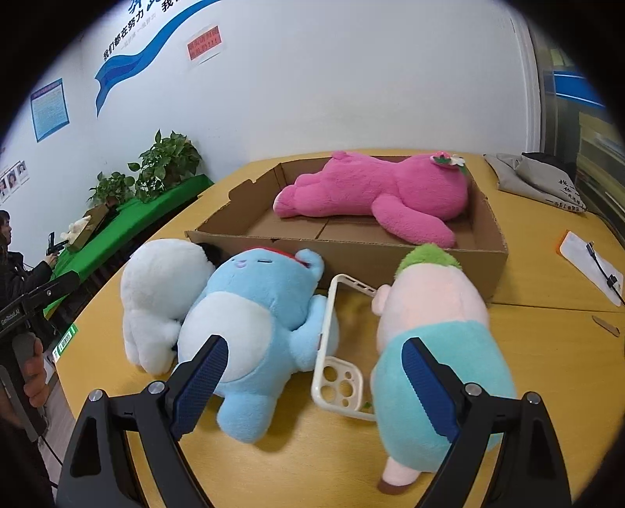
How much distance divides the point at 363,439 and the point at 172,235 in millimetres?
643

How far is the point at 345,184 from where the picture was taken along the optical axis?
1.238ft

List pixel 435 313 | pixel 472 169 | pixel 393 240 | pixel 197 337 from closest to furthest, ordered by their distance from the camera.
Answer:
pixel 435 313
pixel 197 337
pixel 393 240
pixel 472 169

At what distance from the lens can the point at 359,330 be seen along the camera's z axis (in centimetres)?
25.3

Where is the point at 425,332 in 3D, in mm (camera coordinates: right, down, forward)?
(69, 39, 131)

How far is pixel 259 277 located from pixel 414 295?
14.2cm

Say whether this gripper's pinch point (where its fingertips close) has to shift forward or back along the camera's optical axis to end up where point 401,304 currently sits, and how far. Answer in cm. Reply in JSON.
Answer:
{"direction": "forward", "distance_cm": 3.6}

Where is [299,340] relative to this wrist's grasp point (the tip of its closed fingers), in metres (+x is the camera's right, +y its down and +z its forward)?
(-0.013, 0.027, 0.077)

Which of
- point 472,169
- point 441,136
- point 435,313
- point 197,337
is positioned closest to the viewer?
point 435,313

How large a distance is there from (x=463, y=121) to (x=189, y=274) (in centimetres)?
99.4

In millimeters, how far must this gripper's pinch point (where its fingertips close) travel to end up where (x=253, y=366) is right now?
79

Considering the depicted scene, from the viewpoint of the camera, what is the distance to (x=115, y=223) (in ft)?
3.506

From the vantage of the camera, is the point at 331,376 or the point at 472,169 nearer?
the point at 331,376

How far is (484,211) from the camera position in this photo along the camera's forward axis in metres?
0.258

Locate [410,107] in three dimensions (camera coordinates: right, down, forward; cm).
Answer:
(37.0, -61.0, 70.7)

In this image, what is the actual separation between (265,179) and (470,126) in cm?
79.3

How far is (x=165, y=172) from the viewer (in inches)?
42.16

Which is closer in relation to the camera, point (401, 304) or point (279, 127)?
point (401, 304)

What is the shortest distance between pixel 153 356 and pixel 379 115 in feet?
3.282

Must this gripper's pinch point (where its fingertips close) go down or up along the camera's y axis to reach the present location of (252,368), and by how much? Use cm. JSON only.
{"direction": "down", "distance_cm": 4.2}

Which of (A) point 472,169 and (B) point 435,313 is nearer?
(B) point 435,313

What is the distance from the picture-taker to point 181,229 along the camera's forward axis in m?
0.598

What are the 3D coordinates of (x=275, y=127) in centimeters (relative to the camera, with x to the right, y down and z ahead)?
(-16.9, -64.8, 95.7)

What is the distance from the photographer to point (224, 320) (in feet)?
0.634

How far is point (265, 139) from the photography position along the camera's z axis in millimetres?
1020

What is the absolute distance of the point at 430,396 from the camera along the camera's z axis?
0.076 m

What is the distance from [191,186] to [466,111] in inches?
55.94
